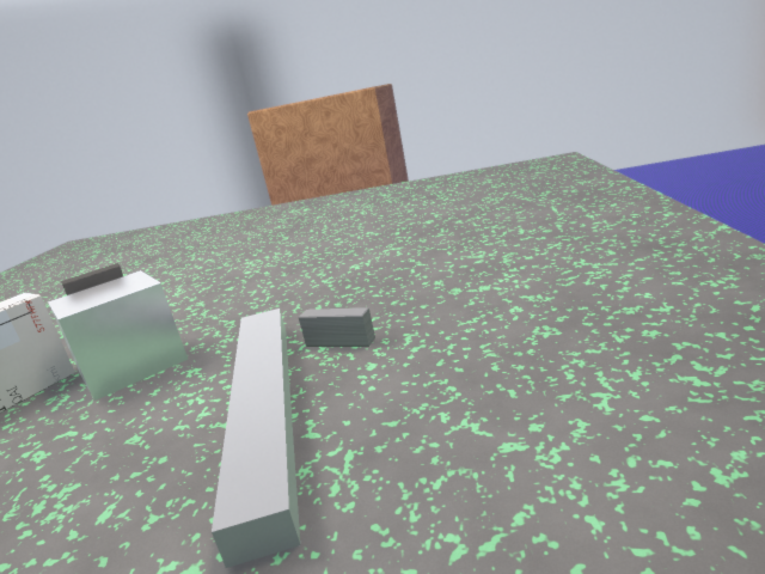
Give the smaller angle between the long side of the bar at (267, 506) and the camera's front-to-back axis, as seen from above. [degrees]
around 7°

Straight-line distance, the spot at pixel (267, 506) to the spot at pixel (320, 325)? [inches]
around 7 in

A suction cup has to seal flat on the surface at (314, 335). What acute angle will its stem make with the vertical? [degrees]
around 90°

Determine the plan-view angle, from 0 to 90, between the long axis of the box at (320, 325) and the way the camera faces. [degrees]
around 66°

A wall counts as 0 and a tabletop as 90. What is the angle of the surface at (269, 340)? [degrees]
around 90°

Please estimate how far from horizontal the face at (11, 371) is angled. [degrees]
around 90°

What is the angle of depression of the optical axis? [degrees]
around 21°

